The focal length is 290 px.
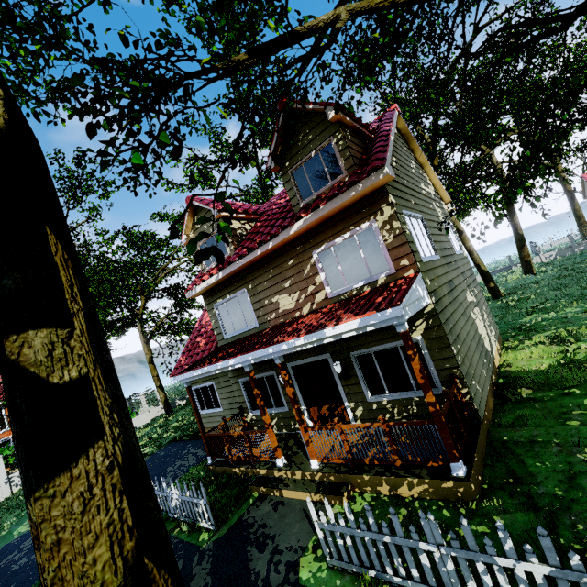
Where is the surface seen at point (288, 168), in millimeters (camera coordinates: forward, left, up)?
(8406, 144, 3586)

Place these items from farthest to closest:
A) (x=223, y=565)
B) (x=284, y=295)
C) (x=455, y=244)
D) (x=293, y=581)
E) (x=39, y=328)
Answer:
(x=455, y=244), (x=284, y=295), (x=223, y=565), (x=293, y=581), (x=39, y=328)

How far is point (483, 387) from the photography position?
7500mm

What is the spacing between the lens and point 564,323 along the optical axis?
11914mm

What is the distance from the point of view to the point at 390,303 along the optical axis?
5398 millimetres

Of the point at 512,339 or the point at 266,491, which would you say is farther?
the point at 512,339

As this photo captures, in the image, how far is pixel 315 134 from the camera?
305 inches

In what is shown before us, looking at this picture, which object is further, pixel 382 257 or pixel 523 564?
pixel 382 257

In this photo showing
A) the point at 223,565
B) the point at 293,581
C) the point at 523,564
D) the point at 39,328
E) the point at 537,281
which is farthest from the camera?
the point at 537,281

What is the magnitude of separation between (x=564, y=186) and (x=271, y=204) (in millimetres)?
50057

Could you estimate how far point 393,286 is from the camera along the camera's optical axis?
6.48 meters

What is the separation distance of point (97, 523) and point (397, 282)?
633 centimetres

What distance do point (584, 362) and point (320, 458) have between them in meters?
7.72

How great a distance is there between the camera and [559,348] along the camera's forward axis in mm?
9695

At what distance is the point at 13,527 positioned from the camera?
1197 centimetres

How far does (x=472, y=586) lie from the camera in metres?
3.43

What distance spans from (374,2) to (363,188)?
322 centimetres

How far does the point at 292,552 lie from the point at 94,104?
27.2ft

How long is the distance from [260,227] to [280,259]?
6.55ft

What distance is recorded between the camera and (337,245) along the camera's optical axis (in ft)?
25.9

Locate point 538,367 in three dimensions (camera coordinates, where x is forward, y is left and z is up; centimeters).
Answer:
(887, -741, -223)

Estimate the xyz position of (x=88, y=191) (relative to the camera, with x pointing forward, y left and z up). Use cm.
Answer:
(2014, 1407, 702)

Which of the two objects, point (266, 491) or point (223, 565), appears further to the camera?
point (266, 491)
